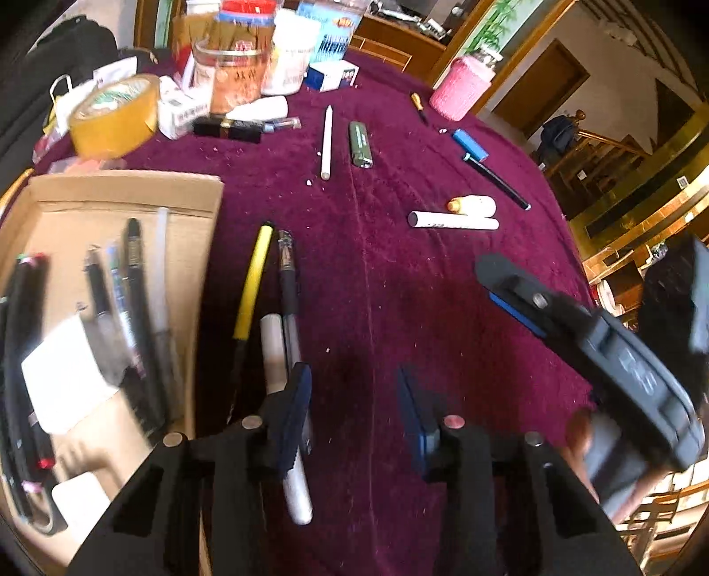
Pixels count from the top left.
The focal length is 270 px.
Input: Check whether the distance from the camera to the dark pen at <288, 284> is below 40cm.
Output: Yes
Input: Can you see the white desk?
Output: No
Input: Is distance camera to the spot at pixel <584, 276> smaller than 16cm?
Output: No
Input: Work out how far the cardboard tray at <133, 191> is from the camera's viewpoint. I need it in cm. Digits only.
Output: 13.5
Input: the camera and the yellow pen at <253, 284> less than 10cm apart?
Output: No
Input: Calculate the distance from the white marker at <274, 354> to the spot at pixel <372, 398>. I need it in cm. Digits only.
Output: 7.0
